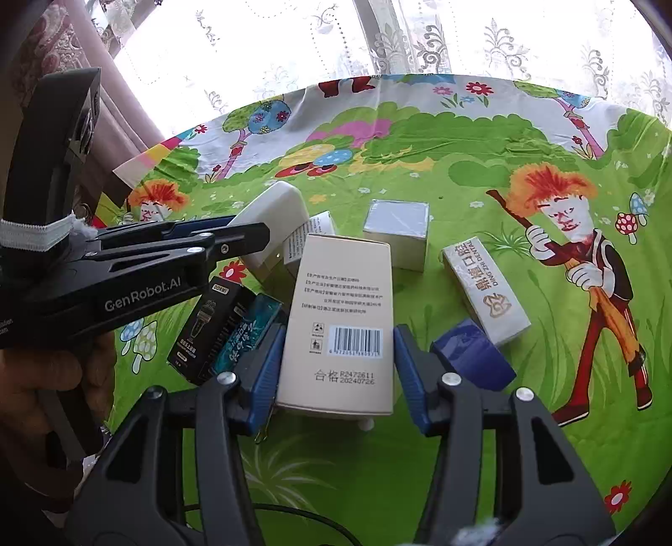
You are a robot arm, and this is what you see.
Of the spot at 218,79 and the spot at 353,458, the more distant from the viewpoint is the spot at 218,79.
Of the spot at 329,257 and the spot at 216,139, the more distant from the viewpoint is the spot at 216,139.
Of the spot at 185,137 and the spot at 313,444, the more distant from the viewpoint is the spot at 185,137.
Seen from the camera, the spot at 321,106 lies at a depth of 40.3 centimeters.
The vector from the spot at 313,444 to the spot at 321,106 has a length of 47.7 centimeters.
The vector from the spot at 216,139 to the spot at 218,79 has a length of 17.1 centimeters.
